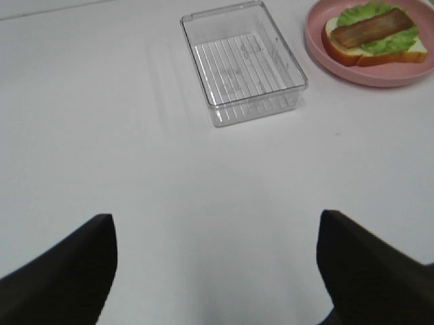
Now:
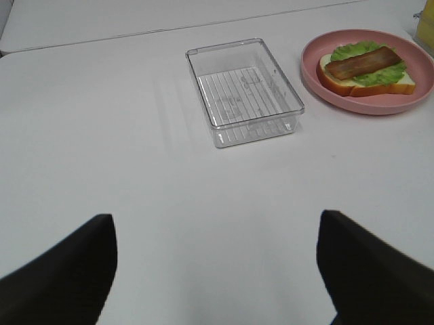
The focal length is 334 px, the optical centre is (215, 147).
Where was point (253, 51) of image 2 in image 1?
[254, 15]
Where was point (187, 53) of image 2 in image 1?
[181, 20]
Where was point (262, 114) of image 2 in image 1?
[262, 89]
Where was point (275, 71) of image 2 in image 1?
[277, 39]
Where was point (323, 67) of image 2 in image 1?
[328, 33]
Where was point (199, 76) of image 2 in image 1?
[195, 45]
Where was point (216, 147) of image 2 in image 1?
[215, 126]
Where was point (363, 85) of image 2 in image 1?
[371, 54]
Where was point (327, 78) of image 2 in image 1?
[332, 46]
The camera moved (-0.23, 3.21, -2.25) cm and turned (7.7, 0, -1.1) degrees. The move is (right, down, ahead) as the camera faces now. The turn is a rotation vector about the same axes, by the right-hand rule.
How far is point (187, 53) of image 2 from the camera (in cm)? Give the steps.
Same point in image 1: (181, 20)
Lens distortion: small
Without the rotation = (181, 20) rotated by (-7.7, 0, 1.1) degrees = (184, 69)
Parallax in y = 69 − 53 = 16 px
Pixels from centre = 69 − 147 = -78 px
Depth = (focal length × move down − pixels from centre × move ahead) / parallax = (334 × 3.21 − (-78) × (-2.25)) / 16 = (1072.14 − 175.5) / 16 = 896.64 / 16 = 56.0 cm
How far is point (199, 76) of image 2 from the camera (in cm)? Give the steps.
Same point in image 1: (195, 45)
Lens distortion: small
Without the rotation = (195, 45) rotated by (-7.7, 0, 1.1) degrees = (197, 92)
Parallax in y = 92 − 76 = 16 px
Pixels from centre = 92 − 147 = -55 px
Depth = (focal length × move down − pixels from centre × move ahead) / parallax = (334 × 3.21 − (-55) × (-2.25)) / 16 = (1072.14 − 123.75) / 16 = 948.39 / 16 = 59.3 cm
